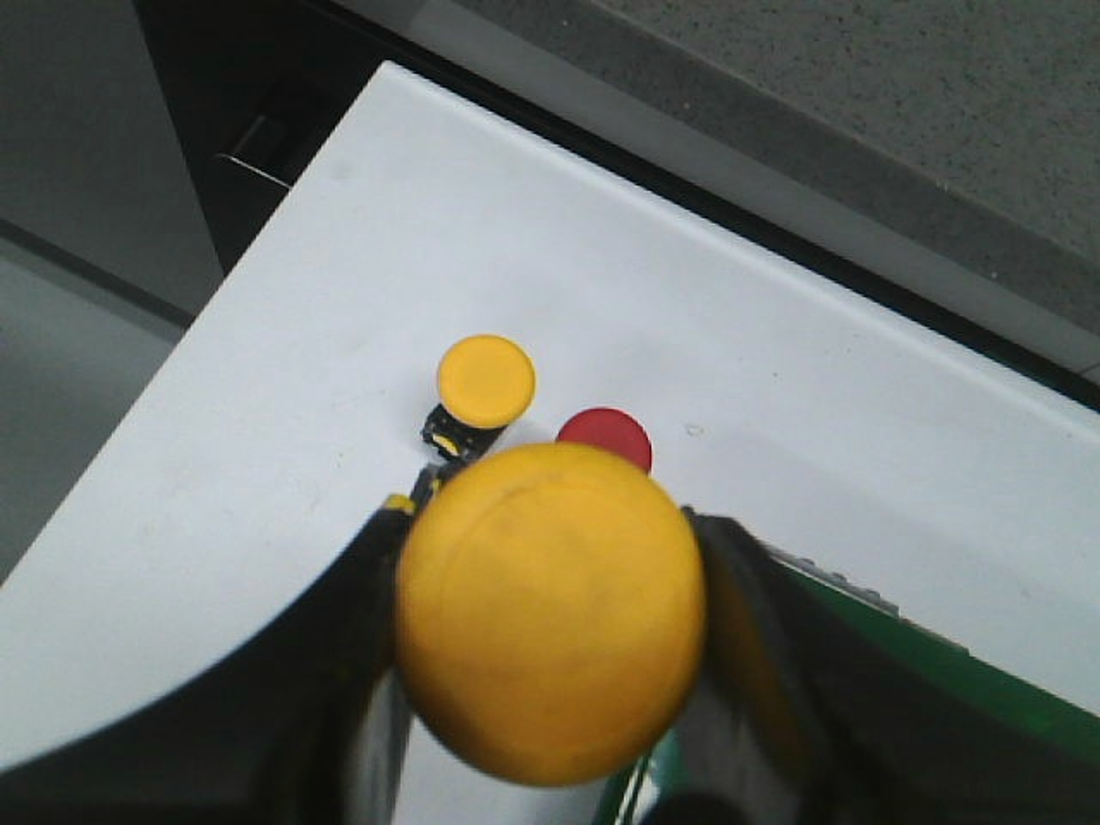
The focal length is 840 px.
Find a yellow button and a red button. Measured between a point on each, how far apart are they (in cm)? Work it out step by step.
Yellow button: at (487, 377), depth ≈ 32.2 cm
Red button: at (605, 428), depth ≈ 32.4 cm
Gap across the image ≈ 5.0 cm
Depth gap = 32.4 - 32.2 = 0.2 cm
Distance = √(gap across the image² + depth gap²) = √(5.0² + 0.2²) = 5.0 cm
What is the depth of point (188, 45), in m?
0.541
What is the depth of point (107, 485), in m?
0.351
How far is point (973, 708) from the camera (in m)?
0.074
